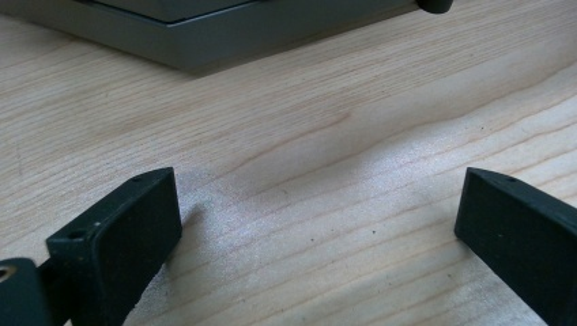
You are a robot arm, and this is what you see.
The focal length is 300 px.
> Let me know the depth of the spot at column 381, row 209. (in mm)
101 mm
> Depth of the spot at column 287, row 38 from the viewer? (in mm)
124 mm
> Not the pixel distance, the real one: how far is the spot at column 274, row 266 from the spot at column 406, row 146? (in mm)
66 mm
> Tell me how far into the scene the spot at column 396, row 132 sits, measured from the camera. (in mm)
114 mm
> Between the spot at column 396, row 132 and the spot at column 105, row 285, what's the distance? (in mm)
103 mm
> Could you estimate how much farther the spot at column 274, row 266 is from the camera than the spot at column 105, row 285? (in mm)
37 mm
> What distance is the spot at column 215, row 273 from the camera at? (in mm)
92 mm
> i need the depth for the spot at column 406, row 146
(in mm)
112 mm
